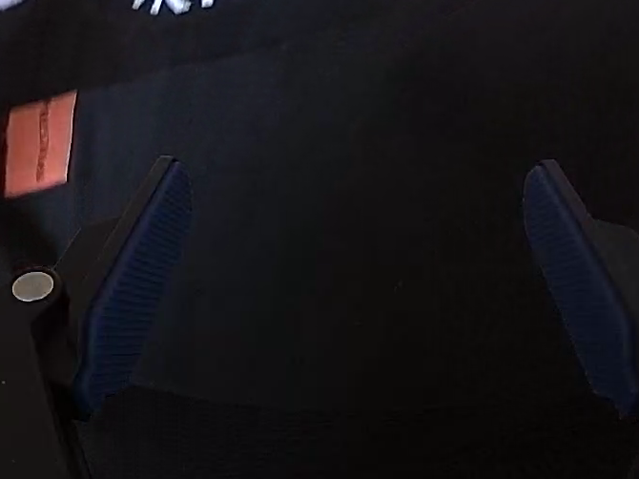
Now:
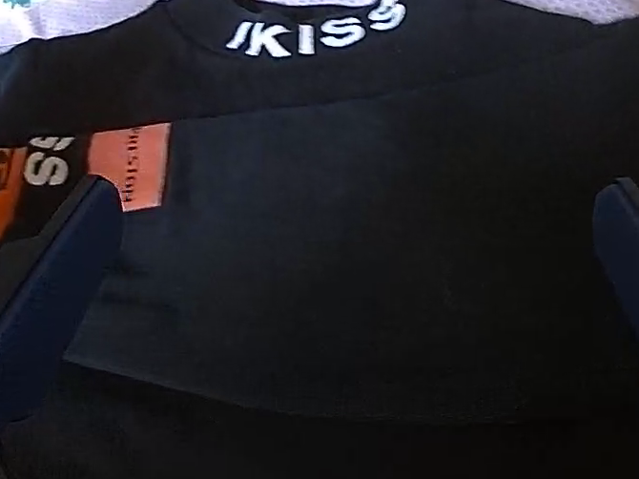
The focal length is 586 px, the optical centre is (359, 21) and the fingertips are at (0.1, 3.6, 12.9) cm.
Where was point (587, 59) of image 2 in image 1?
out of view
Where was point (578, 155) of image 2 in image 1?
[502, 95]
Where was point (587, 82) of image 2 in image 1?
[509, 13]
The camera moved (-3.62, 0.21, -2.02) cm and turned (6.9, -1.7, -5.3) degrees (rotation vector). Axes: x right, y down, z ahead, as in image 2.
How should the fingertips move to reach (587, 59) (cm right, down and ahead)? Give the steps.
In image 1: out of view, so can't triangulate
Estimated depth ≈ 23.8 cm
Right of the camera ≈ 9.8 cm
Down from the camera ≈ 1.6 cm
From the fingertips = (right, down, depth) − fingertips = (9.8, 1.6, 23.8) − (0.1, 3.6, 12.9) = (9.7, -2.0, 10.9) cm
Would closing now pinch that exact spot? no
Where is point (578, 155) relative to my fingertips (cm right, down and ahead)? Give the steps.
In image 1: (502, 95)
Lens distortion: too large to triangulate
Estimated depth ≈ 20.3 cm
Right of the camera ≈ 8.2 cm
Down from the camera ≈ 5.0 cm
From the fingertips = (right, down, depth) − fingertips = (8.2, 5.0, 20.3) − (0.1, 3.6, 12.9) = (8.1, 1.4, 7.4) cm
Would closing now pinch that exact spot? no
